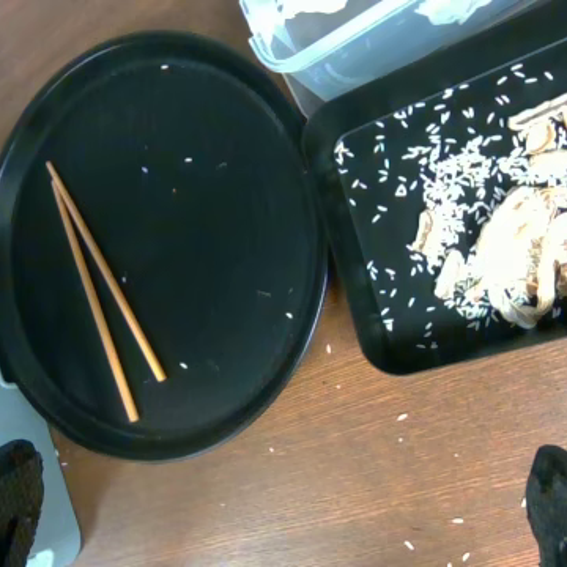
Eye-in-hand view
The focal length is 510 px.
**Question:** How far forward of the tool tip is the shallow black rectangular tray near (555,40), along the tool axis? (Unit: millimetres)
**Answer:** Around 284 millimetres.

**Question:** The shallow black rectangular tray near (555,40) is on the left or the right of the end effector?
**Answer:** Right.

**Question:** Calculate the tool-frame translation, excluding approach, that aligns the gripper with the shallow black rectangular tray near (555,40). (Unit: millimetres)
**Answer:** Right: 170 millimetres; up: 78 millimetres.

